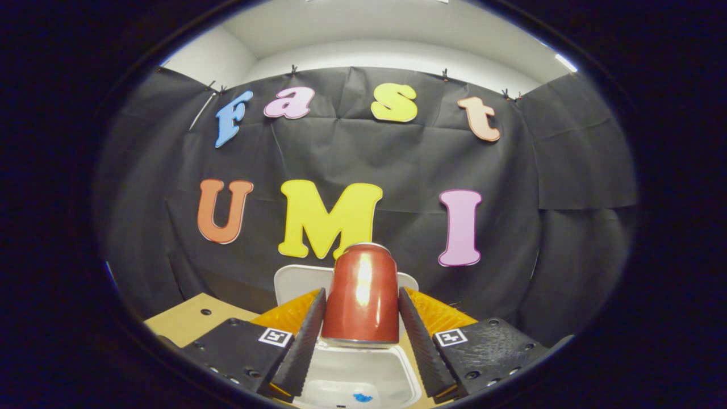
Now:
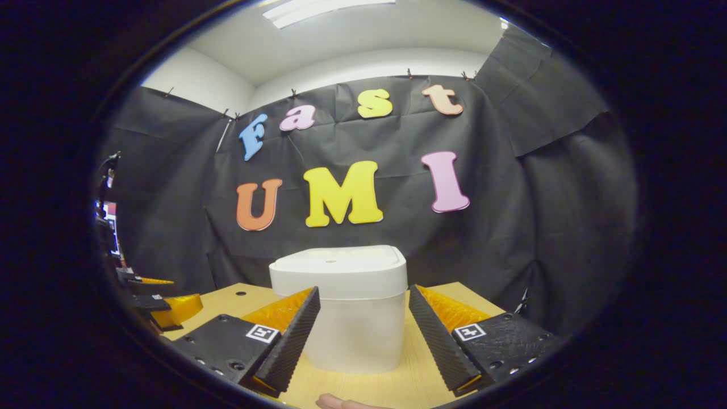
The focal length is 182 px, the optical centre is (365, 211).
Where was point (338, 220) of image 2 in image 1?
[320, 255]
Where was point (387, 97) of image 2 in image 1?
[413, 98]
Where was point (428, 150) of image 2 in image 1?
[450, 184]
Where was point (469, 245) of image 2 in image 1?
[462, 297]
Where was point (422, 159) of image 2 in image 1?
[441, 195]
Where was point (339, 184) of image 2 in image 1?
[328, 209]
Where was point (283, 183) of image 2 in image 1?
[254, 189]
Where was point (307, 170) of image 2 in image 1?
[287, 180]
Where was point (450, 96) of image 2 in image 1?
[488, 116]
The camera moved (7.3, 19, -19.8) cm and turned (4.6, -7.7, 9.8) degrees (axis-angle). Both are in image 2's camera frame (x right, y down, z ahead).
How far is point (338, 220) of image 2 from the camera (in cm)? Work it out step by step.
Same point in image 1: (320, 255)
Lens distortion: too large to triangulate
Estimated depth ≈ 78.8 cm
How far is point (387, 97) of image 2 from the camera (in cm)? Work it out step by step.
Same point in image 1: (413, 98)
Lens distortion: too large to triangulate
Estimated depth ≈ 83.9 cm
